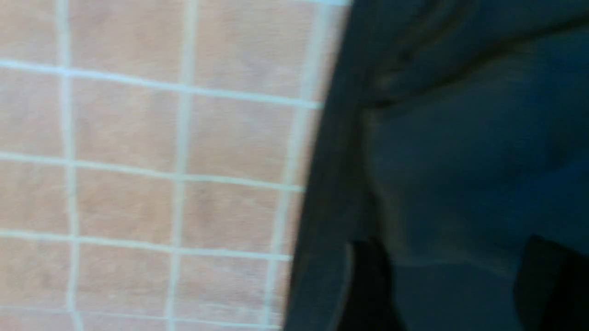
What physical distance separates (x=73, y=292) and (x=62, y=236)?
1.32 inches

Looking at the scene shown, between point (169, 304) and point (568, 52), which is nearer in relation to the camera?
point (568, 52)

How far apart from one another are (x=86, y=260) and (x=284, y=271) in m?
0.095

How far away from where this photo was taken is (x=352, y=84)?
16.1cm

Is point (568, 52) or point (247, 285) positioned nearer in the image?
point (568, 52)

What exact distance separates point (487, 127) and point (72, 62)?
160 millimetres

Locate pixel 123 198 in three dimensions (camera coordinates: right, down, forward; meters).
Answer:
(-0.077, 0.012, 0.185)

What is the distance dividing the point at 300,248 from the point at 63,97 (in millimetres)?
120

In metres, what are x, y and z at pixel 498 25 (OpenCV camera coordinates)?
(0.072, -0.052, 0.149)

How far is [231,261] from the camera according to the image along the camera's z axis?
0.659 feet

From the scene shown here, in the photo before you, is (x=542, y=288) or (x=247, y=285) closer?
(x=542, y=288)

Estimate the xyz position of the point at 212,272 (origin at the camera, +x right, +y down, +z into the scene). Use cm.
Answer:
(-4.1, 5.0, 20.4)

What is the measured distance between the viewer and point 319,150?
0.573 feet

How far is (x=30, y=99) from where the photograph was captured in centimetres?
16.5

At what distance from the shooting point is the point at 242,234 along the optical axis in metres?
0.194

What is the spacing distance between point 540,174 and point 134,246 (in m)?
0.181

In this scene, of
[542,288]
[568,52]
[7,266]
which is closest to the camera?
[542,288]

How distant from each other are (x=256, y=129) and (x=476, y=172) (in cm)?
9.1

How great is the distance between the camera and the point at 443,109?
0.521 feet

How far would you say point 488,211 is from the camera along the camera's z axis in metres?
0.176

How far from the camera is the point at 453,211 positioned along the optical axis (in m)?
0.176

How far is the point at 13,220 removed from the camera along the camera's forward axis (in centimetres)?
19.0

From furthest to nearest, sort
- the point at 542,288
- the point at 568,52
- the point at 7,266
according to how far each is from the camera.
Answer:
the point at 7,266
the point at 568,52
the point at 542,288
